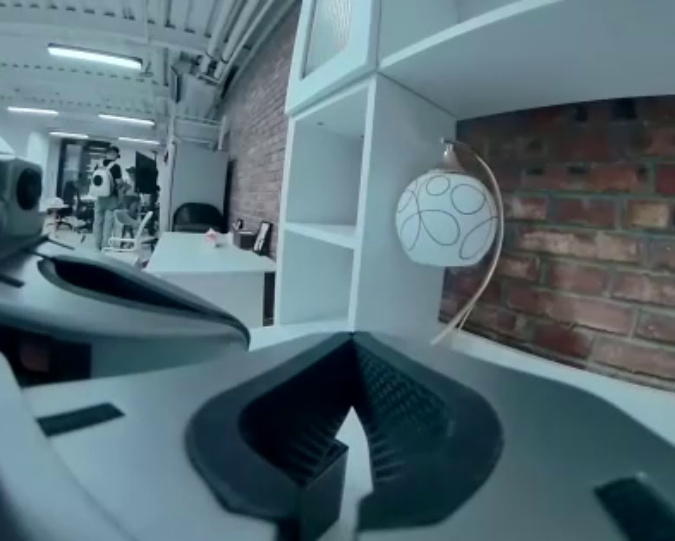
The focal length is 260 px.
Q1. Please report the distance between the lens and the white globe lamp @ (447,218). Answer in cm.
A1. 26.4 cm.

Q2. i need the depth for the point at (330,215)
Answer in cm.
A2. It's about 61.8 cm away.

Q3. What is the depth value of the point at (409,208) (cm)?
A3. Maybe 29.5 cm.

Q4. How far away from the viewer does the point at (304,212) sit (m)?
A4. The camera is 0.578 m from the point at (304,212).

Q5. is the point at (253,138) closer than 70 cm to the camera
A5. no

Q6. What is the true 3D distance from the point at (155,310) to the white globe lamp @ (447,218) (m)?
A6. Roughly 0.266 m.

